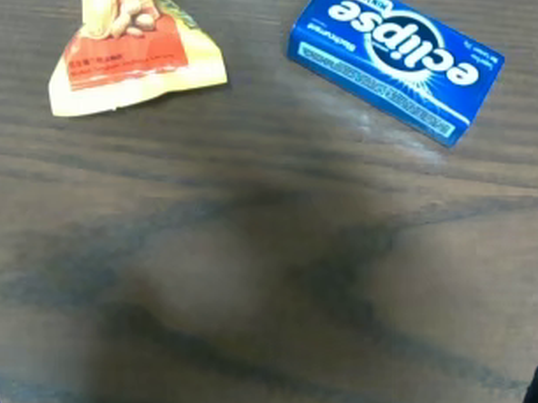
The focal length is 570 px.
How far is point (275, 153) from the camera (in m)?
0.22
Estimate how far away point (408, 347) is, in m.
0.20
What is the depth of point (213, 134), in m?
0.22
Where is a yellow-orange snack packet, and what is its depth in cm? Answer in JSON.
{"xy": [139, 55], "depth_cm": 21.0}
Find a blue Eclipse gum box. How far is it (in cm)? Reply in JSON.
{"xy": [375, 46], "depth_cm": 21.6}
